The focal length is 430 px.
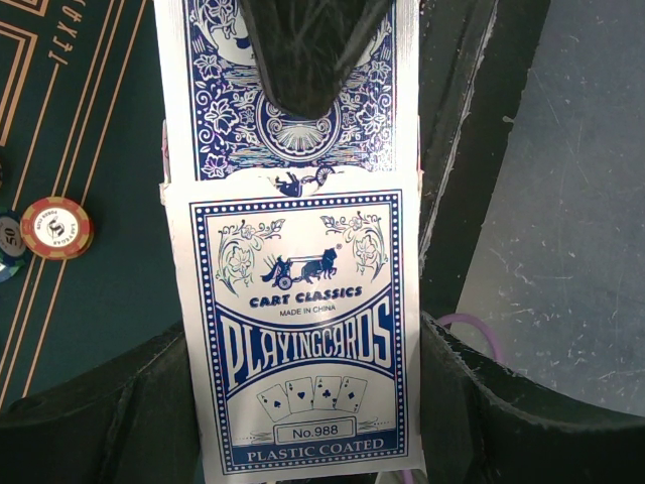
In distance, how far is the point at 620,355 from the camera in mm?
421

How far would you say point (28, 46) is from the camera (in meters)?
0.296

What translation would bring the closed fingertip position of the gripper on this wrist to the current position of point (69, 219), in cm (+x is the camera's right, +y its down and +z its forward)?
(-16.3, -4.0, 13.9)

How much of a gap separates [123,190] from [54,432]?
1.027 ft

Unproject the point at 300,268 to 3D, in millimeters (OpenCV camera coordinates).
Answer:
(-5, 7, 111)

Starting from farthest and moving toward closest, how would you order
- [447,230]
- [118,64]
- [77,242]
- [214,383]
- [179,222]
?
[447,230] > [118,64] > [77,242] > [179,222] > [214,383]

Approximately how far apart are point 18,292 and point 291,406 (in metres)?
0.277

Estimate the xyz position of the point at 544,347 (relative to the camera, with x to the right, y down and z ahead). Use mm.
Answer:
(210, 100, 400)

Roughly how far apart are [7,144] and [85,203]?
0.061 meters

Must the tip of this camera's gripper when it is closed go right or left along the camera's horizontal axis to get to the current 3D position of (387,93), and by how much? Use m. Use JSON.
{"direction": "right", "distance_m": 0.020}

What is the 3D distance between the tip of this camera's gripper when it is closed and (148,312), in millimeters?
218

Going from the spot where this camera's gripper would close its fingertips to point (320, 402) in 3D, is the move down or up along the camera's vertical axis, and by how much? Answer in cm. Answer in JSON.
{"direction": "down", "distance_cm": 1.8}

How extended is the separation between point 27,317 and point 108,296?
0.176ft

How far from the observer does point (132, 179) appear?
31.6 cm

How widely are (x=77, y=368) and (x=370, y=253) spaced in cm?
29.1

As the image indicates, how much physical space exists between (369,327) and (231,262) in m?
0.040

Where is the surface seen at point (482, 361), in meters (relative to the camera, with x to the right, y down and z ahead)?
(0.036, 0.027, 0.095)

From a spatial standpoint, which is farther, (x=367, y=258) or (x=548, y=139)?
(x=548, y=139)

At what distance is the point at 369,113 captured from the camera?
0.361ft

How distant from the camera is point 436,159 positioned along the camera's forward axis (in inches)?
14.36

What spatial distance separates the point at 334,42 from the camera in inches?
3.29

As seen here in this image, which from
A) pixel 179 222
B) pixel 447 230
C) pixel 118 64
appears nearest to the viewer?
pixel 179 222

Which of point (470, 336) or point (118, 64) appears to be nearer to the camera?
point (118, 64)

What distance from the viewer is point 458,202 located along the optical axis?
0.371 m

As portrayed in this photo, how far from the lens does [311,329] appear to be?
11.4 centimetres

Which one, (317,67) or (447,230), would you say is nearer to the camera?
(317,67)

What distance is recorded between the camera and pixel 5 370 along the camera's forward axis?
30.5 cm
